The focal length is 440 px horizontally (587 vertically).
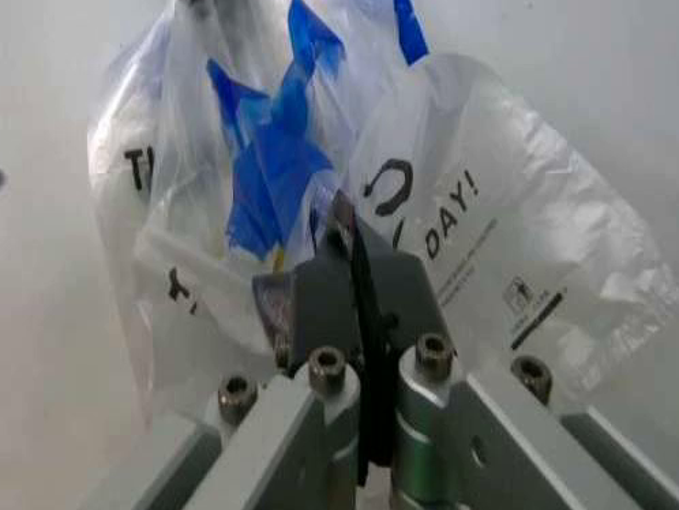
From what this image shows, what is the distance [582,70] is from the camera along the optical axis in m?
0.364

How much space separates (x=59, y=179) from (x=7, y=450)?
38.0 cm

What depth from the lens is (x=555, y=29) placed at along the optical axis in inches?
14.07

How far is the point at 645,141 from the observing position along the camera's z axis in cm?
37.2

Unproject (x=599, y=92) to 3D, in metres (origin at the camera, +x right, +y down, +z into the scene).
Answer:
(0.205, -0.097, 0.366)

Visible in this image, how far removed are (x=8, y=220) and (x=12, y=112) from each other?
0.106 metres

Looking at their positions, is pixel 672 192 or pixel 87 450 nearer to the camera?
pixel 672 192

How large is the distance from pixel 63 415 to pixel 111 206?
31.3 cm

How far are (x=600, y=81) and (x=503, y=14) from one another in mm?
85

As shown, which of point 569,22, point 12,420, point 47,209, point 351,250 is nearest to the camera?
point 351,250

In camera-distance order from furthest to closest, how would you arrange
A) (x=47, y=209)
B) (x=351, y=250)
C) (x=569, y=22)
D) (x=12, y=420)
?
(x=12, y=420)
(x=47, y=209)
(x=569, y=22)
(x=351, y=250)

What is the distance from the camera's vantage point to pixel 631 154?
0.377 metres

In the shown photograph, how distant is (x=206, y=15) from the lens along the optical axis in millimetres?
341

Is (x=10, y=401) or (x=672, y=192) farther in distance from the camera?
(x=10, y=401)

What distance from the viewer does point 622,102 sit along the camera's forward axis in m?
0.366

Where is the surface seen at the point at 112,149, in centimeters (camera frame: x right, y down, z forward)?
(-21.5, -7.5, 40.1)

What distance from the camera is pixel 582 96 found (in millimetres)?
369

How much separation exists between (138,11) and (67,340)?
1.095ft

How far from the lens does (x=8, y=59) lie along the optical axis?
441mm

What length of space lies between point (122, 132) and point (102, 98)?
0.035 meters

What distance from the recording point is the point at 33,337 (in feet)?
1.821

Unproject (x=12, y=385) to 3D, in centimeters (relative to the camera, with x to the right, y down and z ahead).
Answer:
(-46.2, 13.9, 59.0)

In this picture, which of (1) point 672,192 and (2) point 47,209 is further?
(2) point 47,209
